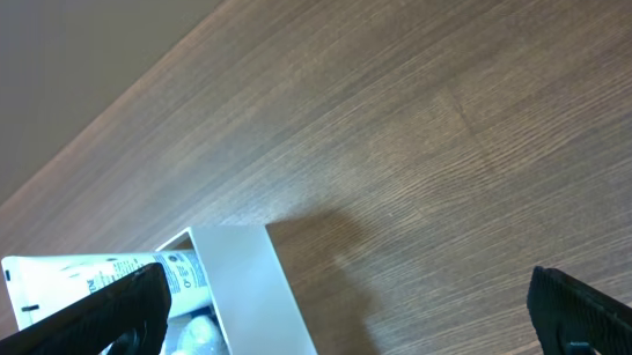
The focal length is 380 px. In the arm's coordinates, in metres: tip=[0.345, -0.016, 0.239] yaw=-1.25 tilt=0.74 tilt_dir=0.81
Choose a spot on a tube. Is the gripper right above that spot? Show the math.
Tube: pixel (50, 281)
Spot straight below the gripper: (476, 243)
Gap right in the image ~ -0.238 m
Gap up in the image ~ -0.022 m
Image right, in the arm's axes = (cos(yaw), sin(yaw)) = (cos(-1.25), sin(-1.25)) = (0.315, -0.949)
Image up, in the arm's axes = (-sin(yaw), cos(yaw)) = (0.949, 0.315)
Move = gap right * image right + gap up * image up = -0.238 * (0.315, -0.949) + (-0.022) * (0.949, 0.315) = (-0.096, 0.219) m
New position = tip + move = (0.345, -0.016) + (-0.096, 0.219) = (0.249, 0.203) m
Length of the move = sqrt((-0.096)**2 + 0.219**2) = 0.239 m
Lined up (within 0.02 m)? 0.239 >= 0.02, so no
